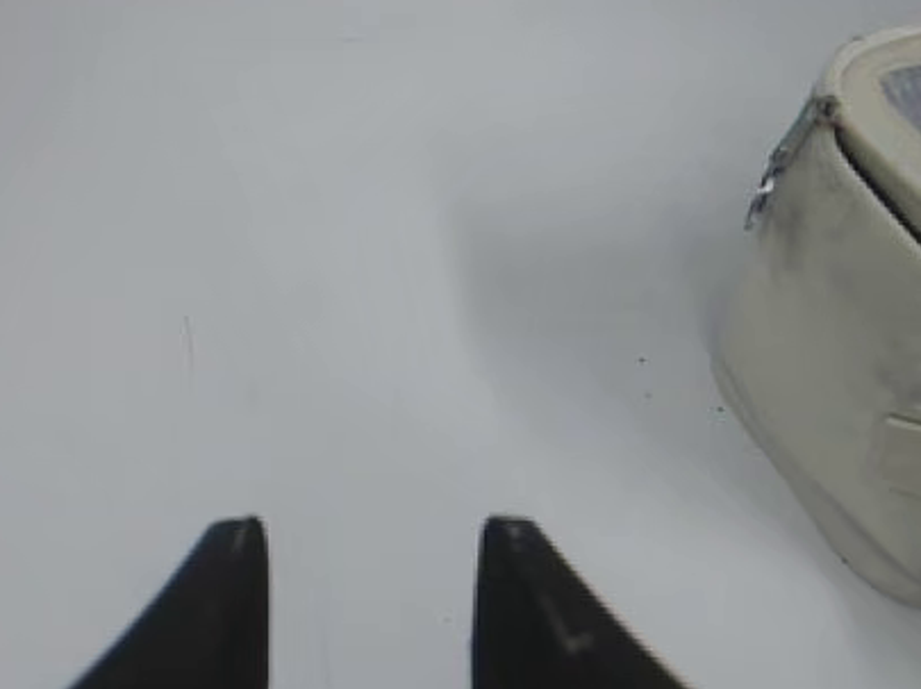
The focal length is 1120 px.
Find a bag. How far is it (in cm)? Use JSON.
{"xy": [890, 380], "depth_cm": 35.3}
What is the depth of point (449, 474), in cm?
43.1
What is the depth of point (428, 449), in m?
0.44
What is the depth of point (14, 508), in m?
0.42
